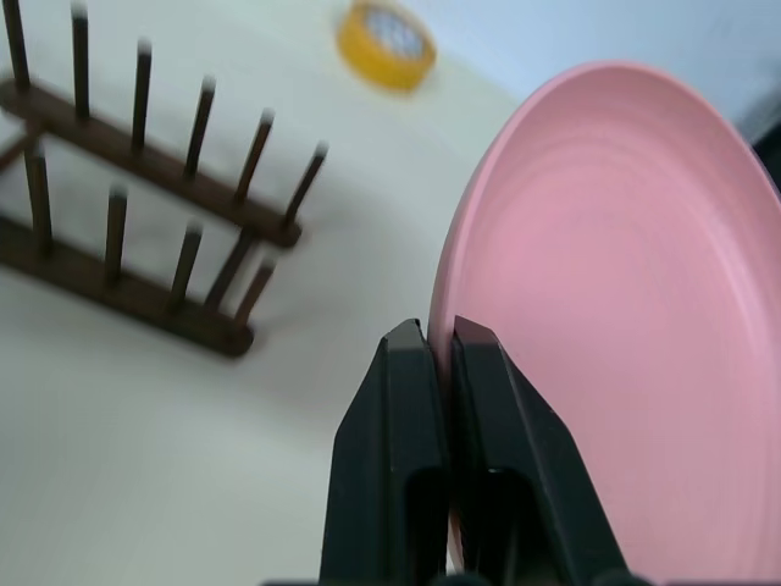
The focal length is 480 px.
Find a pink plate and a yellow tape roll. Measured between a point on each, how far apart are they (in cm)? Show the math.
Pink plate: at (614, 243), depth ≈ 16.1 cm
Yellow tape roll: at (383, 42), depth ≈ 50.9 cm
Offset across the image ≈ 26.3 cm
Depth offset = 50.9 - 16.1 = 34.8 cm
Straight-line distance = sqrt(offset across the image^2 + depth offset^2) = sqrt(26.3^2 + 34.8^2) = 43.6 cm
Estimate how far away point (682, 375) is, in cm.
16.7
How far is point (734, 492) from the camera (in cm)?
16.3
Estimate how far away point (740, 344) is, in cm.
18.4
